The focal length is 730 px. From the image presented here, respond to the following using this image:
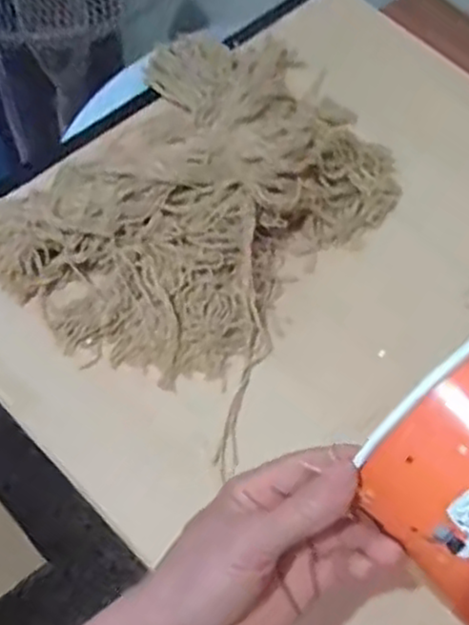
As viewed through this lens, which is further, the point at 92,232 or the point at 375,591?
the point at 92,232

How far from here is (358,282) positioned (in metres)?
0.649

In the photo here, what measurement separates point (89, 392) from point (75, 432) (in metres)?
0.036

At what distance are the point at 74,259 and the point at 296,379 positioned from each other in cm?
22.1

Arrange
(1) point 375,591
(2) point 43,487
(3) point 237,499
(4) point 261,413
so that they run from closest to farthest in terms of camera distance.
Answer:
(3) point 237,499, (1) point 375,591, (4) point 261,413, (2) point 43,487

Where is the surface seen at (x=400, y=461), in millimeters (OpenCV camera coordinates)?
(74, 67, 318)

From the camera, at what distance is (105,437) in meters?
0.599

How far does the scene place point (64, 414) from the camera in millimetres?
611

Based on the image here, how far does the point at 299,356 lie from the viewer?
0.629 metres

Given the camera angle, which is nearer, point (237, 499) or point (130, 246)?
point (237, 499)

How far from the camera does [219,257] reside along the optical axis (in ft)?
2.114

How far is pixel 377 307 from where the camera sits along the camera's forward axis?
2.082 ft

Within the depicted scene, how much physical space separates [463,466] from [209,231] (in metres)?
0.387

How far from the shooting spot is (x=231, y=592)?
33.7cm

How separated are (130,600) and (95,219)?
15.20 inches

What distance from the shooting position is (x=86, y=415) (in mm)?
610

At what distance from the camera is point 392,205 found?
0.705 metres

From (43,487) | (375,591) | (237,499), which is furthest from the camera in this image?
(43,487)

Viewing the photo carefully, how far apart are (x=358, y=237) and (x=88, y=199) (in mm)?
248

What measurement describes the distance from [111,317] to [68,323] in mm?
36

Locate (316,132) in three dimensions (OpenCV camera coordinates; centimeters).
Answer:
(7.3, -15.7, 67.3)

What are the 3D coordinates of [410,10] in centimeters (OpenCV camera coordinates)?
(21.1, -35.7, 92.0)

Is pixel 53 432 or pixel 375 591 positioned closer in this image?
pixel 375 591
